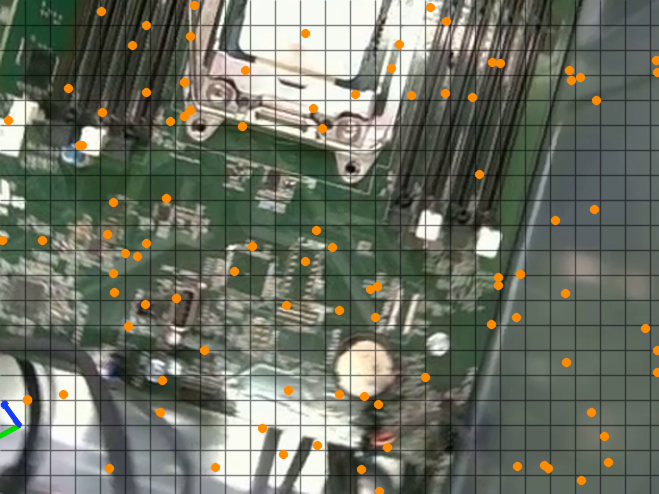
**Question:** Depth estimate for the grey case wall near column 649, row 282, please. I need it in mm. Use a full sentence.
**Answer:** The photo places the grey case wall near column 649, row 282 at a depth of 139 mm.

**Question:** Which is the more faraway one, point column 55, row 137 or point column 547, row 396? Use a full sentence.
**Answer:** Seen from the camera, of point column 55, row 137 and point column 547, row 396 the further one is point column 55, row 137.

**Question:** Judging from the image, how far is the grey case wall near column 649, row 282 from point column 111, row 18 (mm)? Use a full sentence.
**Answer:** As the crow flies, the grey case wall near column 649, row 282 to point column 111, row 18 is 189 mm.

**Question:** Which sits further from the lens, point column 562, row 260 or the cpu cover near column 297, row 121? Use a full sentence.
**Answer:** Seen from the camera, of the cpu cover near column 297, row 121 and point column 562, row 260 the further one is the cpu cover near column 297, row 121.

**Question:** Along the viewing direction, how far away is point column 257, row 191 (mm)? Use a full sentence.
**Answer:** The photo places point column 257, row 191 at a depth of 232 mm.

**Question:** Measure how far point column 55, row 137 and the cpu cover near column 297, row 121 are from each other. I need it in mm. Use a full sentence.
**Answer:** As the crow flies, point column 55, row 137 to the cpu cover near column 297, row 121 is 80 mm.

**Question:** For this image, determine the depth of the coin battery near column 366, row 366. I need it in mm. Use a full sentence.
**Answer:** Seen from the camera, the coin battery near column 366, row 366 lies at a depth of 230 mm.

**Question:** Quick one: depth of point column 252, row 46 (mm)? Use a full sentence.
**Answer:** The distance between the camera and point column 252, row 46 comes out to 220 mm.

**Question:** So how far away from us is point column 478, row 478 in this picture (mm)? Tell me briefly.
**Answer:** Point column 478, row 478 is at a depth of 213 mm.

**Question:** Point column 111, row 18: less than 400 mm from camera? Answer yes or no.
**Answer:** yes

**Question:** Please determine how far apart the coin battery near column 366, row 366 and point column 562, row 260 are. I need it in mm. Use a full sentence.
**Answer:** The direct distance between the coin battery near column 366, row 366 and point column 562, row 260 works out to 77 mm.

